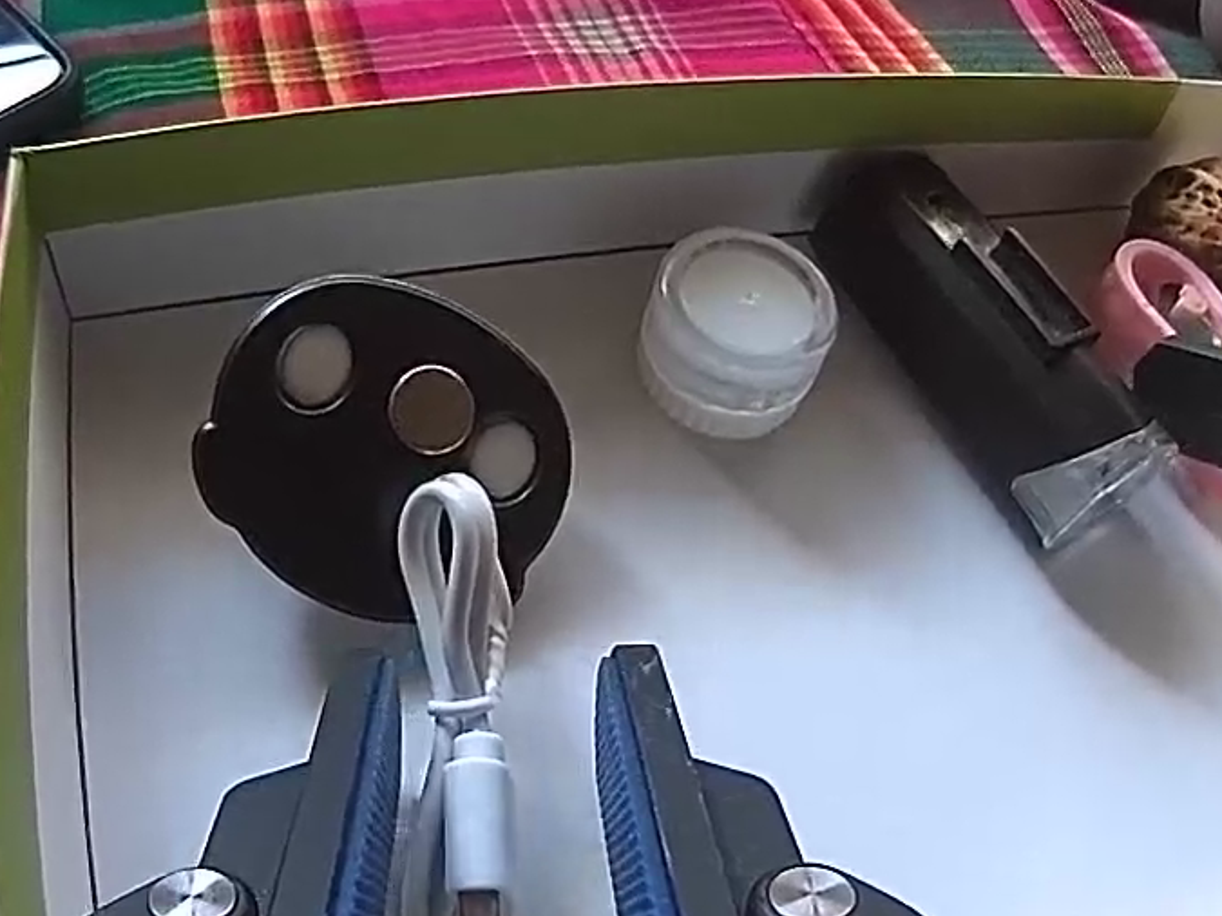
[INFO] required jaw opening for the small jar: 2.6 centimetres
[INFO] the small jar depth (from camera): 15.4 centimetres
